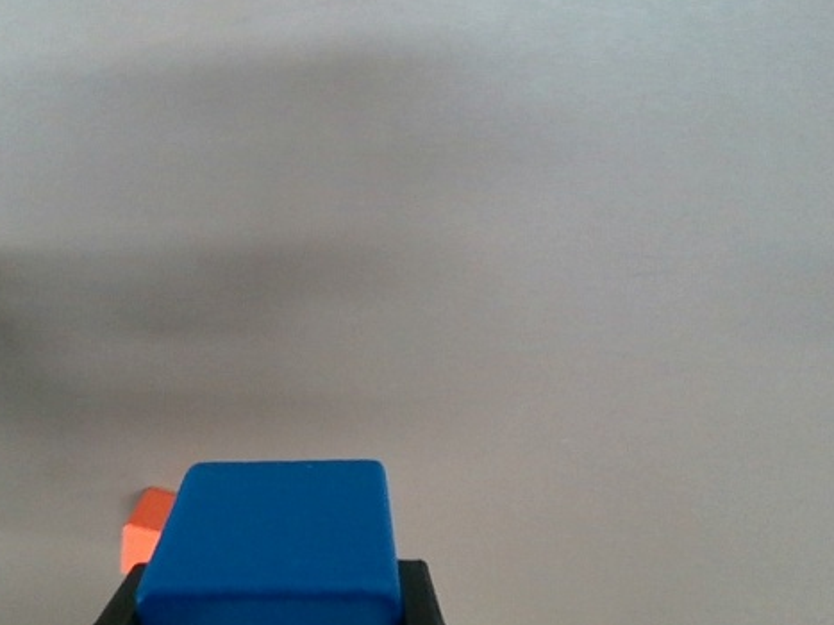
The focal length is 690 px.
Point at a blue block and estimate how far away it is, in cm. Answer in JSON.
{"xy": [270, 606], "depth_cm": 12.7}
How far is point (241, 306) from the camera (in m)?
0.484
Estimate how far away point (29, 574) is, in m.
0.633
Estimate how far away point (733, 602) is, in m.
0.521
